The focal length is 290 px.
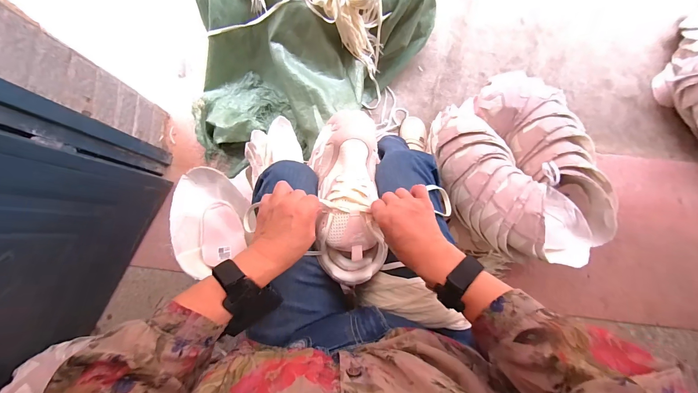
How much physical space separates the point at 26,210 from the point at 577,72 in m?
1.53

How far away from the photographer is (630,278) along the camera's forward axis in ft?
2.92

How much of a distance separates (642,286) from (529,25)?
3.023 feet

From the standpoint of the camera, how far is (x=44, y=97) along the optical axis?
575 millimetres

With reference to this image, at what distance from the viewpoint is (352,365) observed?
0.28 m

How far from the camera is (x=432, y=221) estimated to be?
14.31 inches

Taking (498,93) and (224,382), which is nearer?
(224,382)

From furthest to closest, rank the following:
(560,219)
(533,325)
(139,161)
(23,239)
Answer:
(139,161) → (560,219) → (23,239) → (533,325)

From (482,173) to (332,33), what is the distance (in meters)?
0.51

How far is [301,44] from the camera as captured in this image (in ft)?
2.59

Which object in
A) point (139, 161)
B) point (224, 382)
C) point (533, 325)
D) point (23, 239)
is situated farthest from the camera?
point (139, 161)

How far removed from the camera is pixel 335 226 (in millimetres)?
420

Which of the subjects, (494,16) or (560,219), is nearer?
(560,219)

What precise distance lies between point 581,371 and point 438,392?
11.8 centimetres

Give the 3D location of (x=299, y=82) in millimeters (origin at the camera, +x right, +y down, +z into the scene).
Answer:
(-136, -312, 808)

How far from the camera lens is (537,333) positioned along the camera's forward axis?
26.4 centimetres

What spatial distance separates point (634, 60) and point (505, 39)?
1.425 ft

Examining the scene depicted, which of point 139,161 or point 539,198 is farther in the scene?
point 139,161

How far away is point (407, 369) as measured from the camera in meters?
0.26

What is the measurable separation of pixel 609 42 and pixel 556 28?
0.699ft

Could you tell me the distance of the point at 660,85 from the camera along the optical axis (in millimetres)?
981

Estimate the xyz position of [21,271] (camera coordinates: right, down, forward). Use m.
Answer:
(-0.655, 0.149, 0.588)

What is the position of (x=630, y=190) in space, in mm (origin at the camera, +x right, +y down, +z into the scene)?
(901, -20, 944)
